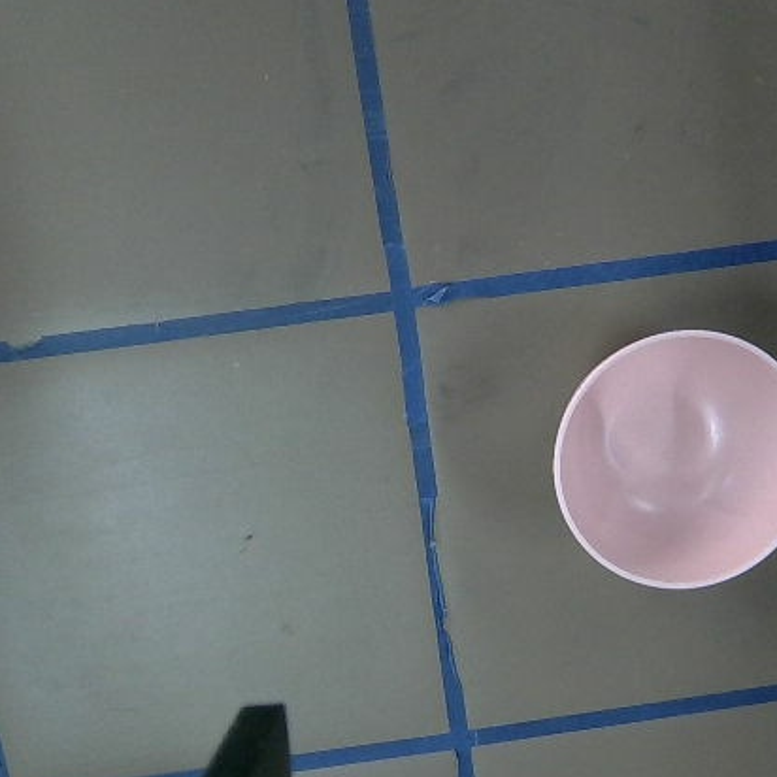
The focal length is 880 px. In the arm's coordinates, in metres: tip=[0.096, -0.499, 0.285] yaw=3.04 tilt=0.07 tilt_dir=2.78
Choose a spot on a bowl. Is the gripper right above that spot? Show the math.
Bowl: at (683, 462)
Spot straight below the gripper: (477, 452)
Gap right in the image ≈ 0.105 m
Gap up in the image ≈ -0.008 m
Image right, in the arm's axes = (cos(yaw), sin(yaw)) = (cos(3.04), sin(3.04)) = (-0.995, 0.101)
Image up, in the arm's axes = (-sin(yaw), cos(yaw)) = (-0.101, -0.995)
Move = gap right × image right + gap up × image up = 0.105 × (-0.995, 0.101) + (-0.008) × (-0.101, -0.995) = (-0.104, 0.019) m
New position = tip + move = (0.096, -0.499) + (-0.104, 0.019) = (-0.008, -0.480) m
Distance to move = √((-0.104)² + 0.019²) = 0.106 m
Lined up (within 0.02 m)? 0.106 ≥ 0.02, so no
